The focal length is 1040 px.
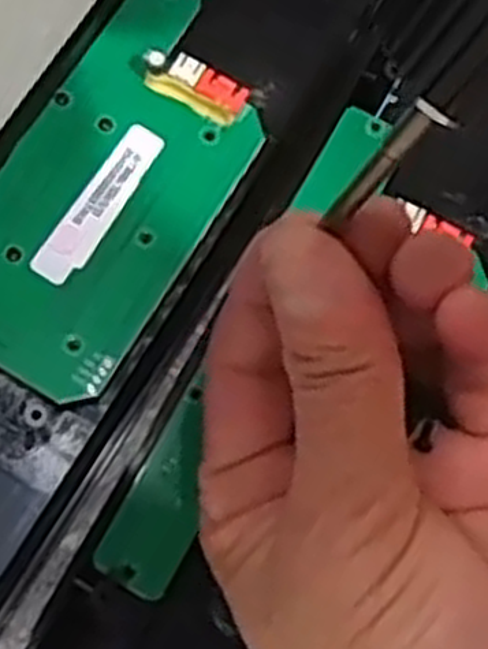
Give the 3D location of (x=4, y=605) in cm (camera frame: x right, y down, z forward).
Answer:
(-5.8, 6.8, 24.9)

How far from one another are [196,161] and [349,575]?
0.14 m

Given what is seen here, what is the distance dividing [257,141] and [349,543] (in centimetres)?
13.8

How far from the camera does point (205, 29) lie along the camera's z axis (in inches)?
11.45

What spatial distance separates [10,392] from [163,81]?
0.305 ft

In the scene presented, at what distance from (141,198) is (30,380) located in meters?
0.06

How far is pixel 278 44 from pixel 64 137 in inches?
2.68

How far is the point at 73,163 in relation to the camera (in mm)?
271

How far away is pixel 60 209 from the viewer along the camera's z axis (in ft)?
0.88

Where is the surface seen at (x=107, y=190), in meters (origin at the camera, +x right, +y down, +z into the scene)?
(-0.036, -0.035, 0.270)

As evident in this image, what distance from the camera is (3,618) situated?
248 mm

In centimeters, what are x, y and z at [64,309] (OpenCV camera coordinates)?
(-4.5, -0.4, 26.0)

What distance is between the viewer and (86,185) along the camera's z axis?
270 mm

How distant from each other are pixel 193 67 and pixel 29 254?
0.07 meters

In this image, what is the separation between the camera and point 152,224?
10.63 inches

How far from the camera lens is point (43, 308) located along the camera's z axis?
25.9 centimetres

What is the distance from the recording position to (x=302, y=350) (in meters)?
0.18

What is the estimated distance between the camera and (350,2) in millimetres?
303
